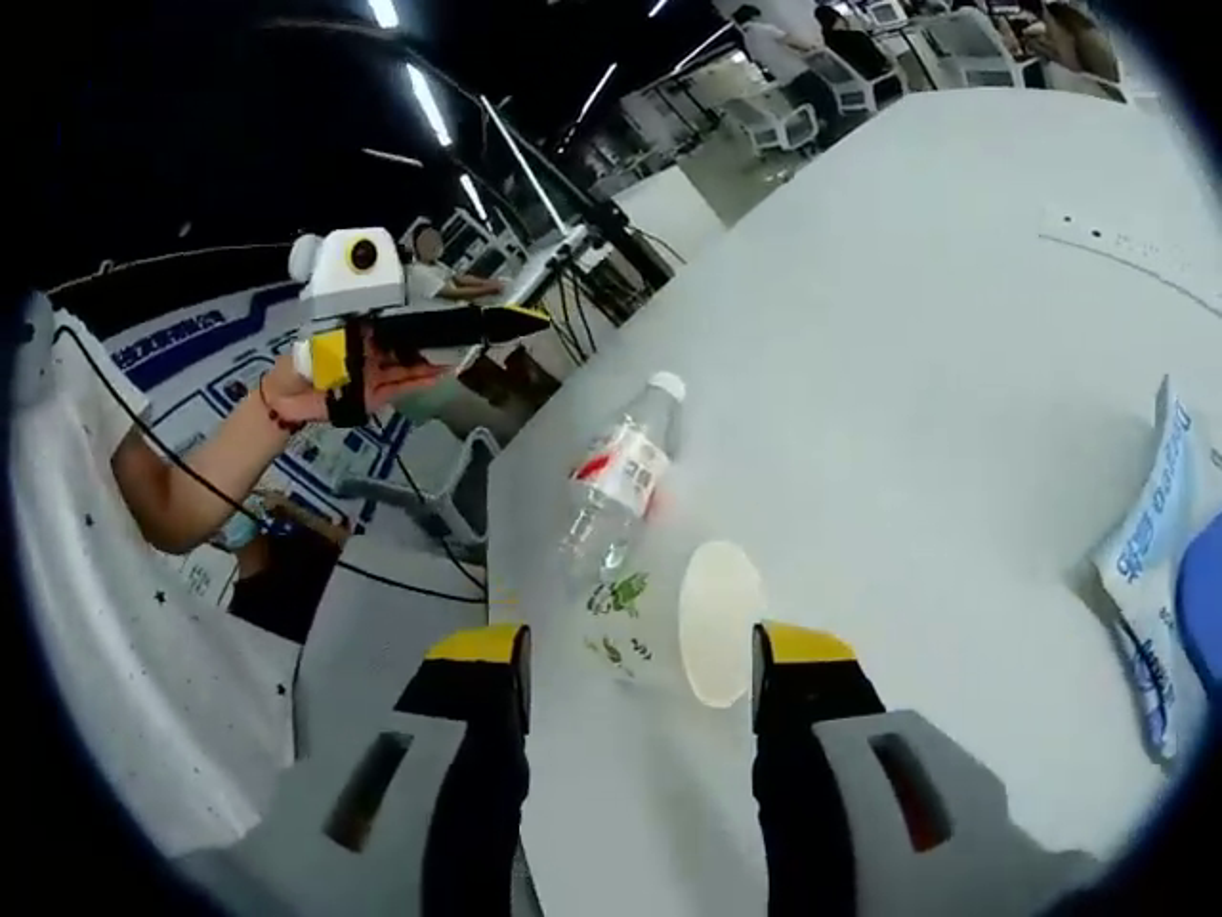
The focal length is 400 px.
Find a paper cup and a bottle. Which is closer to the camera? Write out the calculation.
Paper cup: at (669, 625), depth ≈ 14.2 cm
Bottle: at (625, 463), depth ≈ 26.7 cm
Comparison: 14.2 < 26.7
Closer: paper cup
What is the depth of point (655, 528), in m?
0.275
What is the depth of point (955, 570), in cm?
12.5
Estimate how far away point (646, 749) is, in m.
0.168
